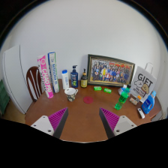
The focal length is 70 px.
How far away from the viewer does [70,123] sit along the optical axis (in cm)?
38.2

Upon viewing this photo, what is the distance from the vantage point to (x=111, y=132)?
0.065 metres

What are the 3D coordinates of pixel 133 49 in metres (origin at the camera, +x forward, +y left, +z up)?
(0.585, -0.667, 0.454)

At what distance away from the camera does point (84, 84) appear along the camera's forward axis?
0.707 metres

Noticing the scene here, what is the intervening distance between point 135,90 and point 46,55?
1.213 metres

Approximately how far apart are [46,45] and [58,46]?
0.197 m

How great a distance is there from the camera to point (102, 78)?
2.457 ft

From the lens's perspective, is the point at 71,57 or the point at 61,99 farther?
the point at 71,57

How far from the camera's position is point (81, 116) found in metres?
0.438

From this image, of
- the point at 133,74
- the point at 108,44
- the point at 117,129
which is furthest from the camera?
the point at 133,74

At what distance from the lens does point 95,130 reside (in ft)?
1.134

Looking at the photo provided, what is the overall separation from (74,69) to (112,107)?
50.8 cm

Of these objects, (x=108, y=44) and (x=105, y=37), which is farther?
(x=108, y=44)

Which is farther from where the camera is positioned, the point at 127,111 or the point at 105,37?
the point at 105,37

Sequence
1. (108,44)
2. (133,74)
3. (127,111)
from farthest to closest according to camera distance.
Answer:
(133,74) > (108,44) > (127,111)

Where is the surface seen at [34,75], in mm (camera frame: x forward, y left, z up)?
(722, 709, 119)

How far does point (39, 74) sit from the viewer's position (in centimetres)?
74.3

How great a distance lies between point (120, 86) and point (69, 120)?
2.348 feet

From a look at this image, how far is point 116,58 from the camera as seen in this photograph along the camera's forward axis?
624 millimetres

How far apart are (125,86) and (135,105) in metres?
0.245

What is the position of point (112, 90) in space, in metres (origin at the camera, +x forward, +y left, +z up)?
(0.723, -0.340, -0.078)

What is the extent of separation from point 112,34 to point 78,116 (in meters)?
0.894

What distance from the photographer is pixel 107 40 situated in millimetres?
590
